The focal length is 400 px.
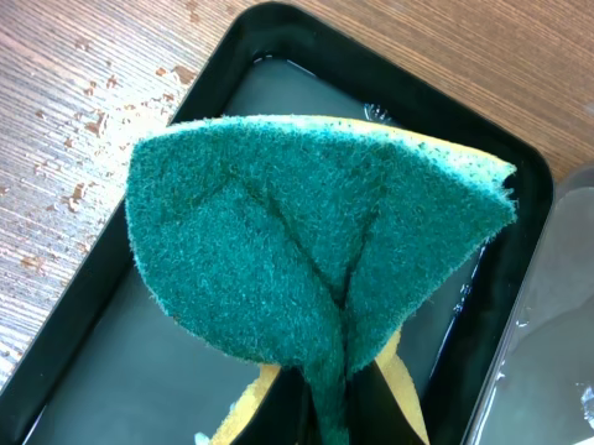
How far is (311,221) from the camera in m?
0.074

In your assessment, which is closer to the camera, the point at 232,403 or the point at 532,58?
the point at 232,403

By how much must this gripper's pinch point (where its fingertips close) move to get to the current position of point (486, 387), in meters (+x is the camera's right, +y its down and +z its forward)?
(0.083, 0.045, 0.088)

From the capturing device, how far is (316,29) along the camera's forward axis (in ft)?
0.674

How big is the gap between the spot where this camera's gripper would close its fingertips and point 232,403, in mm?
134

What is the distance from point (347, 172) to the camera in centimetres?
6.9

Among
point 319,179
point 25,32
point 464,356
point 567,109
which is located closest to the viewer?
point 319,179

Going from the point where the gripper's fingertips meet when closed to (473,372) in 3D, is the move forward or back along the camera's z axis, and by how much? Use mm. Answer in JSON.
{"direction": "forward", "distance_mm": 97}

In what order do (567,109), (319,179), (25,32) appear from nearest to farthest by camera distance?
(319,179)
(25,32)
(567,109)

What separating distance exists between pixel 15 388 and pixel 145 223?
14.0 cm

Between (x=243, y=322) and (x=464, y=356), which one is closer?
(x=243, y=322)

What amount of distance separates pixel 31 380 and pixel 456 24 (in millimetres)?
303

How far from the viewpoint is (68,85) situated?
0.225 m

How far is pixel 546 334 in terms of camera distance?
0.761 feet

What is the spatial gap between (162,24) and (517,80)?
0.225 m

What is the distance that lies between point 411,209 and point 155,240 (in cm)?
4.8

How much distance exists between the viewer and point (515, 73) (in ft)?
0.841

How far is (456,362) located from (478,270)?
0.055 meters

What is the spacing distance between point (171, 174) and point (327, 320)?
40mm

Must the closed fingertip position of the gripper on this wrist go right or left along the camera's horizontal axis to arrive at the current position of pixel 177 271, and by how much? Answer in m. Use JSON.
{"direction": "left", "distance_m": 0.030}

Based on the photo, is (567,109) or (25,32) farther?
(567,109)

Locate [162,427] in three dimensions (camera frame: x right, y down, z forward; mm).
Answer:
(-66, 102, 204)

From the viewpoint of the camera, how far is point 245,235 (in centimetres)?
7.6

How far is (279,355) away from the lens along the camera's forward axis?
0.260ft

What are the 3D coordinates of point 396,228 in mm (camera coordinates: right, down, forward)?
(18, 1, 70)

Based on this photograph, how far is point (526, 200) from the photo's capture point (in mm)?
212

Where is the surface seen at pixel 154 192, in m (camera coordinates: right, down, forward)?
(-0.026, -0.005, 0.075)
